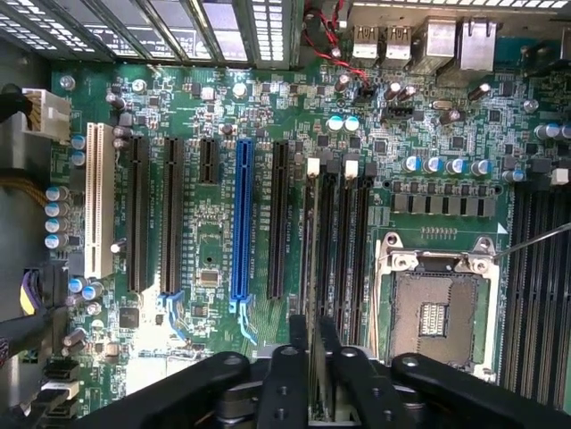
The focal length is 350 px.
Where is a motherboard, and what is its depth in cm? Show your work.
Position in the image: (241, 200)
Edges: (46, 240), (512, 214)
Size in pixels = sqrt((512 - 46)^2 + (240 - 214)^2) = 467 px
Actual size ≈ 27.3 cm
Depth = focal length * actual size / size in pixels = 350 * 27.3 / 467 = 20.5 cm
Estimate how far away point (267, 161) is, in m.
0.206
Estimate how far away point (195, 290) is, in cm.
21.1
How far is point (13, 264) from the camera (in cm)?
19.0
